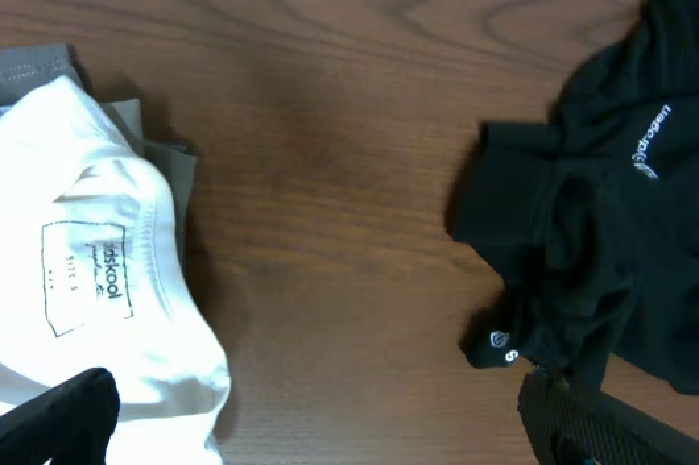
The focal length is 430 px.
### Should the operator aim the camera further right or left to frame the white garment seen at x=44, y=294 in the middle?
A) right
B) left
B) left

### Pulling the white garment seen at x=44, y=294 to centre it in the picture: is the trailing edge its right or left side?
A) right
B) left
B) left

